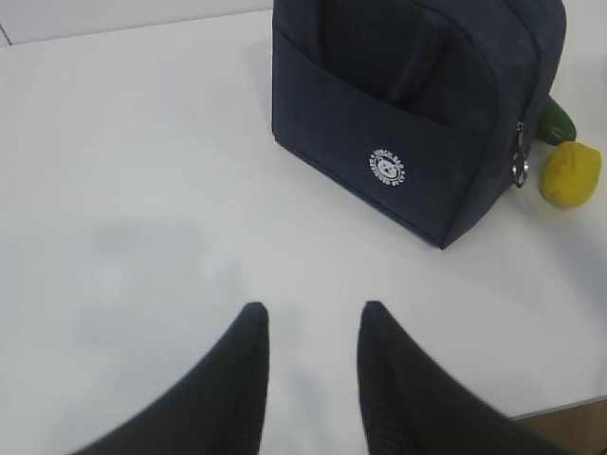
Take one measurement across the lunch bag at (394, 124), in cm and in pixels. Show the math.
Real size: about 23.9 cm
Edge pixels: (271, 124), (536, 124)
Size in the image = 536 - 271 = 265 px
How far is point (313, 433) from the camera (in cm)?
32.1
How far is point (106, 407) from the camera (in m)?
0.336
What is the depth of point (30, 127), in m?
0.512
